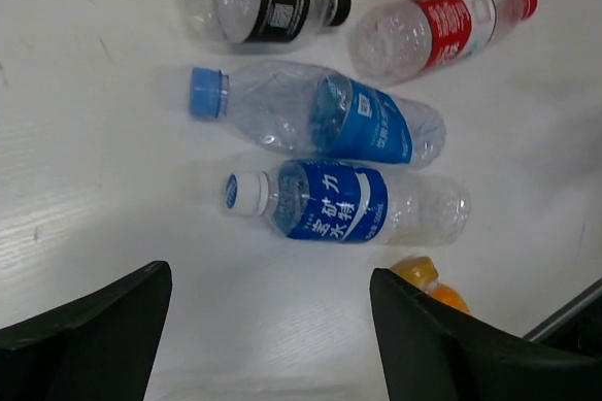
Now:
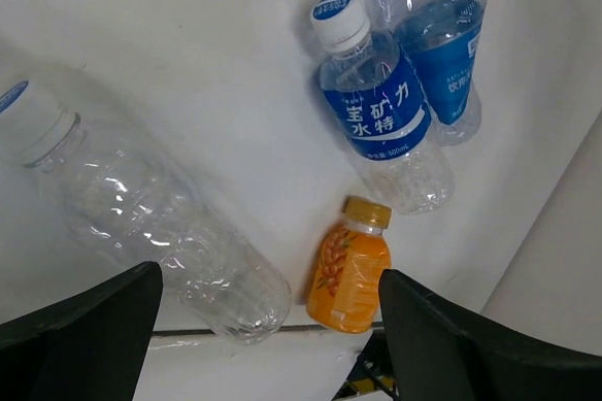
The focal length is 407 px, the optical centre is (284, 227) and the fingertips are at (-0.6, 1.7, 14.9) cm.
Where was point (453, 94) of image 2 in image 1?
[387, 145]
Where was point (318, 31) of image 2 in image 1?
[240, 213]
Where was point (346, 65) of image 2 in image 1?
[289, 204]
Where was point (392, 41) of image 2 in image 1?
[292, 165]
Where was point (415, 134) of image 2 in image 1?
[377, 193]
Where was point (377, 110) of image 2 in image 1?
[329, 209]
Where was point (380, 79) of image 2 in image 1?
[307, 192]
